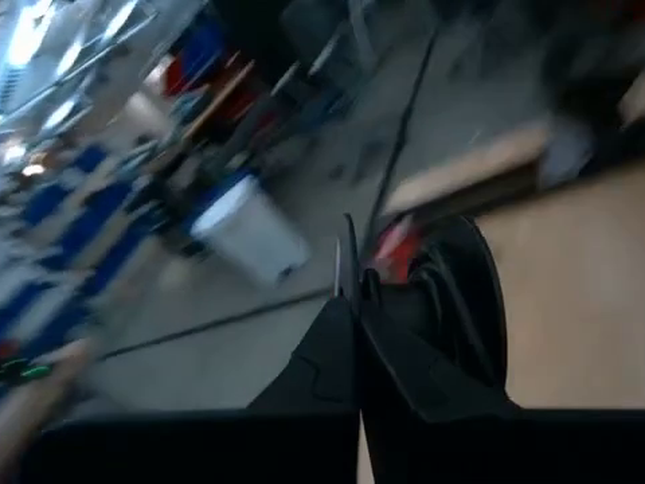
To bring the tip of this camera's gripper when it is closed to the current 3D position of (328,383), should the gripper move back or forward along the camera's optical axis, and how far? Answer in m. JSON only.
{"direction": "back", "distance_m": 0.045}

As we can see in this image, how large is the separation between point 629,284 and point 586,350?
8.1cm

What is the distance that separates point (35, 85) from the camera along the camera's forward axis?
4748 millimetres

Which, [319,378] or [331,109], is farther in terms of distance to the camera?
[331,109]

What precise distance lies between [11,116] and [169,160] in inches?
95.42

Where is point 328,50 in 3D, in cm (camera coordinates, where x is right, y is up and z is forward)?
(3.9, 121.5, 276.0)

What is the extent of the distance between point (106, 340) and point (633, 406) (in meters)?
5.319

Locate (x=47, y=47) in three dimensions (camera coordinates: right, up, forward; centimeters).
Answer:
(-299.5, 211.7, 471.7)

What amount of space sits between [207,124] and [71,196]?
223.9cm

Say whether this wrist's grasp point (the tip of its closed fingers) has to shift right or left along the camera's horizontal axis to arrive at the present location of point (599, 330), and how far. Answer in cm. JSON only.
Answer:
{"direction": "right", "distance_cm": 25.4}

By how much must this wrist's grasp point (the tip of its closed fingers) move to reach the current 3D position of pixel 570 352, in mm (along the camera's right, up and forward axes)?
(228, -86, 303)

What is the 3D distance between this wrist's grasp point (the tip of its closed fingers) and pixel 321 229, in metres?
2.920

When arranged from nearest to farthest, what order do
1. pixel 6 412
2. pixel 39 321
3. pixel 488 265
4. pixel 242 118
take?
pixel 488 265, pixel 6 412, pixel 242 118, pixel 39 321

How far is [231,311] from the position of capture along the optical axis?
3.149m

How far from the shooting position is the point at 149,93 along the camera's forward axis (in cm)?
495.5

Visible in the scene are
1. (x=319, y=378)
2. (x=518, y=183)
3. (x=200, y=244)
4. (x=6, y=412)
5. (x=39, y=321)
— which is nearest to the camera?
(x=319, y=378)

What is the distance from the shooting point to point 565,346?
1.384 feet

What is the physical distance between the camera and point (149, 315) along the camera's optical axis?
442.6 cm

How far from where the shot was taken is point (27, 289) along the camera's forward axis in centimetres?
484.1

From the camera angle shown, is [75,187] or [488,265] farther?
[75,187]

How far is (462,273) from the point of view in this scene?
134 mm

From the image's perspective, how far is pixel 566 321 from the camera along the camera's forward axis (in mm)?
437

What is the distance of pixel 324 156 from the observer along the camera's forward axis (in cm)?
403.0

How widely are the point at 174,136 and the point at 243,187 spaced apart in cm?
132.5

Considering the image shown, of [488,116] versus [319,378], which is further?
[488,116]

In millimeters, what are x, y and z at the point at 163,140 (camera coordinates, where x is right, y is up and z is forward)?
(-1347, 858, 3681)

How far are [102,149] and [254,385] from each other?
3.978m
